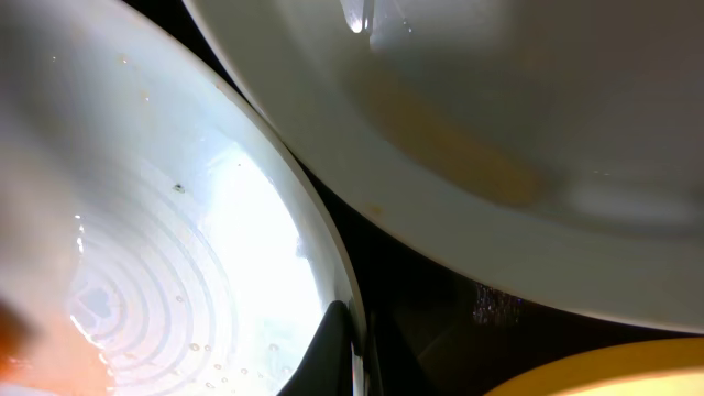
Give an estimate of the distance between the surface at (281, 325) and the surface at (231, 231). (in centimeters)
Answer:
approx 3.5 centimeters
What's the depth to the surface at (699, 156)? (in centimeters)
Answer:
Somewhere near 8.0 centimeters.
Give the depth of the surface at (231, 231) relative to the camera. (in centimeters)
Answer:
Roughly 10.5 centimeters from the viewpoint.
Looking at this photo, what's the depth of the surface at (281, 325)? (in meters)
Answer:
Roughly 0.115 meters from the viewpoint.
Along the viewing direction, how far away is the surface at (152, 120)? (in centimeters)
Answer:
Looks like 9.7 centimeters.
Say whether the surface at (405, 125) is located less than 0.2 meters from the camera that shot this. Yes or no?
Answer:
yes
